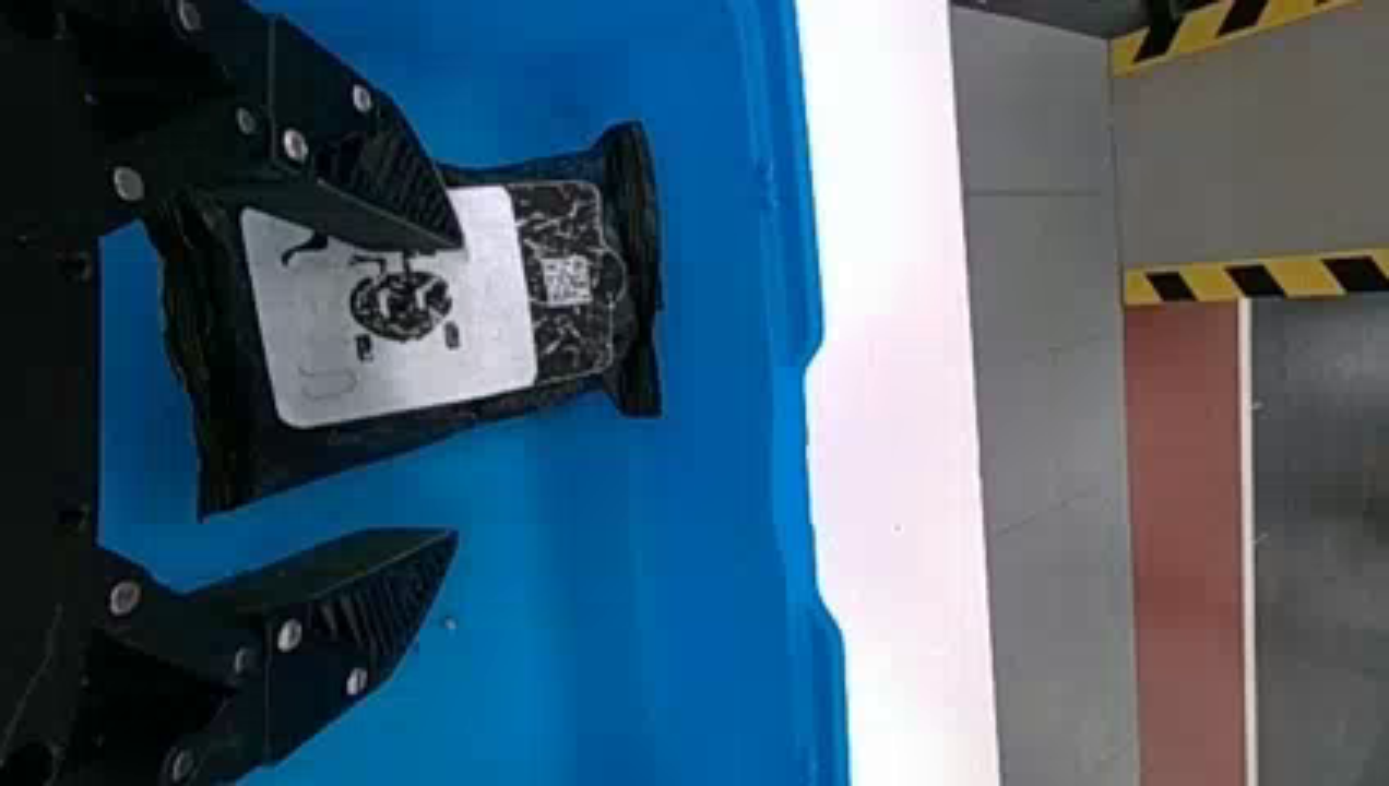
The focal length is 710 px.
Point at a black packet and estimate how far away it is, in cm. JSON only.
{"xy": [581, 198], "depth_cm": 21.7}
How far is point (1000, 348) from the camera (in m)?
1.688
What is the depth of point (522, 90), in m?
0.226
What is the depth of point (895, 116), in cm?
32.8
